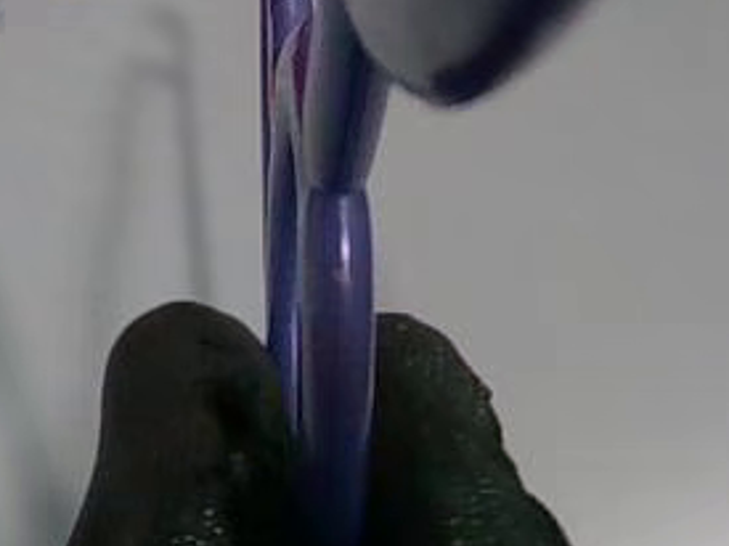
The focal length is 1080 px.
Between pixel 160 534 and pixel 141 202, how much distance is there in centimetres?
20.2

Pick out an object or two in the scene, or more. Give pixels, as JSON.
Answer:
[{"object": "hanger", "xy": [284, 43]}]

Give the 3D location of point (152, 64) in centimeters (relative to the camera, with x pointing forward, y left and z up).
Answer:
(30.5, 6.1, 5.9)

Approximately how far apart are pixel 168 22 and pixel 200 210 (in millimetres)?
92

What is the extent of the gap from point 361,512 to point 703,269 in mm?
248

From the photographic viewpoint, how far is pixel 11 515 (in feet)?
0.601

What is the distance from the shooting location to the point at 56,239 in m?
0.239

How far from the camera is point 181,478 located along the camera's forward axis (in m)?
0.066

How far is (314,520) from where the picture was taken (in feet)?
0.225

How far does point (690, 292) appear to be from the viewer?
290 mm

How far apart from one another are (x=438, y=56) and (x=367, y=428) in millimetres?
25

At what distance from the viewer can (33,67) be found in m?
0.289

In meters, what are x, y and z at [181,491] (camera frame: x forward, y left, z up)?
(0.065, 0.011, -0.013)

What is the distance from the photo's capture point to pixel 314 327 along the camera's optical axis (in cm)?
7.0

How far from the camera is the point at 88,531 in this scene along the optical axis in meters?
0.067
